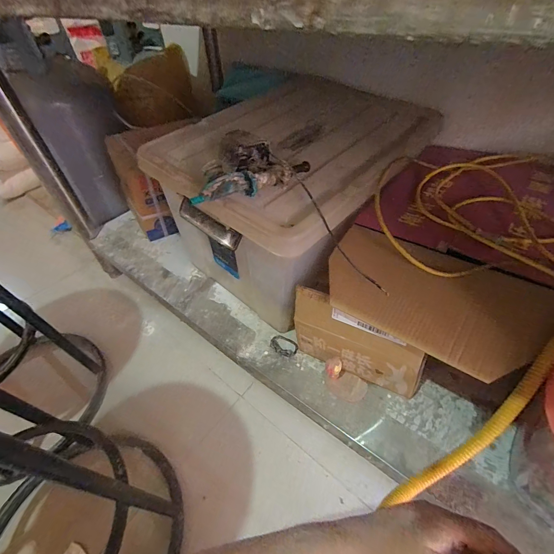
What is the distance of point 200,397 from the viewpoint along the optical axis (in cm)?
77.1

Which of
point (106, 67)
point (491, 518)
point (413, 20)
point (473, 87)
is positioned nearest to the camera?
point (413, 20)

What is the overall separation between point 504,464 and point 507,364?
0.216 meters

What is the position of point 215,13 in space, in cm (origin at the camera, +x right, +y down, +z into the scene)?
(-3.0, -12.9, 14.8)

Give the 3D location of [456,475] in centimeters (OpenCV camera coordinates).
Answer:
(28.5, 31.5, 47.8)

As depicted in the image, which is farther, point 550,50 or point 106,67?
point 106,67

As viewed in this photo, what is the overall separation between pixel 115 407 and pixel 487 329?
0.811 meters

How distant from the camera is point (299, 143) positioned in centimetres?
64.8

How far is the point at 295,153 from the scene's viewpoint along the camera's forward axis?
0.618m

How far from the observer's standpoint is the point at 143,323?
92.2cm

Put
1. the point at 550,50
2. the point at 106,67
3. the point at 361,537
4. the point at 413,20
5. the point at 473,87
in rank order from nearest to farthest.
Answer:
the point at 413,20, the point at 361,537, the point at 550,50, the point at 473,87, the point at 106,67

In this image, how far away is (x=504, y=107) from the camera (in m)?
0.698

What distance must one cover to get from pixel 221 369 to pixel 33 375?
50.0 centimetres

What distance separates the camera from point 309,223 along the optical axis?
0.453 meters

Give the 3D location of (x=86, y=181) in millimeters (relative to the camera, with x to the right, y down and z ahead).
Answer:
(-616, -311, 975)

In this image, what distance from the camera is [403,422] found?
54.0 cm

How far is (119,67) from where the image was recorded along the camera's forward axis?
1080mm

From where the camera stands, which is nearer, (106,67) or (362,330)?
(362,330)

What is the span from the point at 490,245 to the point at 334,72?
0.650m

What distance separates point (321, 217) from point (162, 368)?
62.7cm

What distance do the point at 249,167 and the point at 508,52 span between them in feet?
2.055

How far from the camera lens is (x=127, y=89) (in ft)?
3.327

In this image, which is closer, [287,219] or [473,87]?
[287,219]
